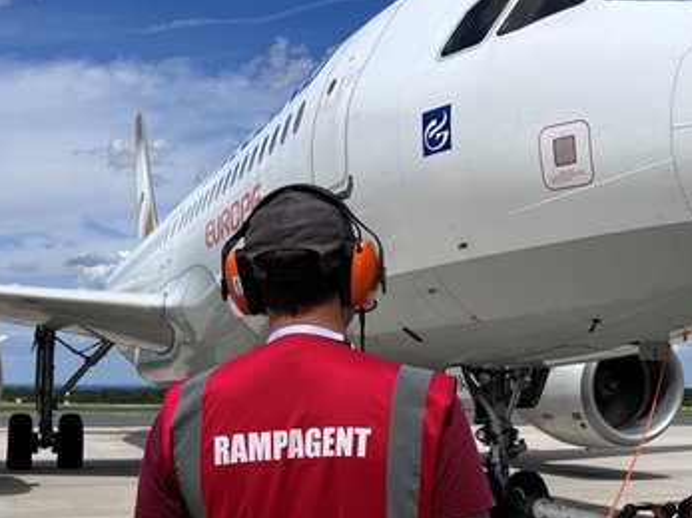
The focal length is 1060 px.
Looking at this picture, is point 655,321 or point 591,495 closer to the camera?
point 655,321

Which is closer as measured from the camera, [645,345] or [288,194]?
[288,194]

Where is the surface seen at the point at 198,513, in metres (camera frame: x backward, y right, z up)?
(-1.69, -0.23, -0.40)

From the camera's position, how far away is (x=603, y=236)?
5396mm

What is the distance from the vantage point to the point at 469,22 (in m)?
6.61

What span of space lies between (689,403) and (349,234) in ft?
184

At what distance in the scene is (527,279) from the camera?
5.96 m

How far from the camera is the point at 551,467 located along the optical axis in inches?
631

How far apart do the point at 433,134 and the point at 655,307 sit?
66.1 inches

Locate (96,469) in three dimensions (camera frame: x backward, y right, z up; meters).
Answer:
(-15.35, -3.54, -3.01)

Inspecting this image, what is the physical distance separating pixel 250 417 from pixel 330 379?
132 millimetres

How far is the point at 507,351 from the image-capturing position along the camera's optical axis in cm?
709

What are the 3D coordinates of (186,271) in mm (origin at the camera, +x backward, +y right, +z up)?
(-12321, -1822, -151)

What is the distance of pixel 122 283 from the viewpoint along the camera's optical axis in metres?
18.2

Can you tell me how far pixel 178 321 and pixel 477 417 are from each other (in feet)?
15.6

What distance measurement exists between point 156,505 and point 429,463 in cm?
46

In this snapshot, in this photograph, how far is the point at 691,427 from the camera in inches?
1325

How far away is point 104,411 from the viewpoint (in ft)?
143

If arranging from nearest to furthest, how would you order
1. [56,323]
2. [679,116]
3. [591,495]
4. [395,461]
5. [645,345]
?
[395,461] < [679,116] < [645,345] < [591,495] < [56,323]

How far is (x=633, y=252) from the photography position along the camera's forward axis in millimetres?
5344

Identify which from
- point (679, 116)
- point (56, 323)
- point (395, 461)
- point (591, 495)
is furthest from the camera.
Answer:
point (56, 323)

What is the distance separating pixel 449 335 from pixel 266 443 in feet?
18.3

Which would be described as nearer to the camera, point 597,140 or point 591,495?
point 597,140
